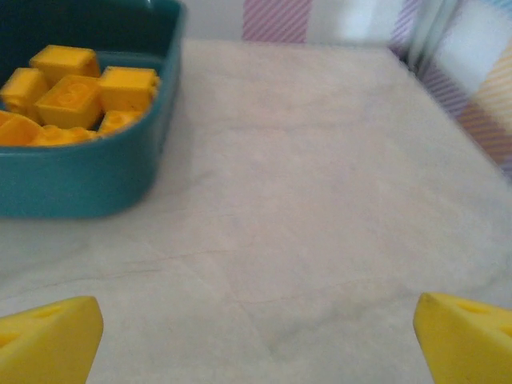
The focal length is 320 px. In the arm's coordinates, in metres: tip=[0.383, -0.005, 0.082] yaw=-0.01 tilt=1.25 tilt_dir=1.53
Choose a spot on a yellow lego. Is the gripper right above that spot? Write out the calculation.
Yellow lego: pixel (58, 62)
Where the gripper would land: (243, 379)
Offset right in the picture ≈ -0.159 m
Offset up in the picture ≈ 0.216 m
Picture right, in the arm's axes = (cos(yaw), sin(yaw)) = (cos(-0.01), sin(-0.01)) = (1.000, -0.010)
Picture up, in the arm's axes = (-sin(yaw), cos(yaw)) = (0.010, 1.000)
Move = offset right · picture right + offset up · picture up = -0.159 · (1.000, -0.010) + 0.216 · (0.010, 1.000) = (-0.157, 0.218) m
New position = tip + move = (0.383, -0.005) + (-0.157, 0.218) = (0.226, 0.213) m
Length of the move = √((-0.157)² + 0.218²) = 0.269 m
Lined up (within 0.02 m)? 0.269 ≥ 0.02, so no
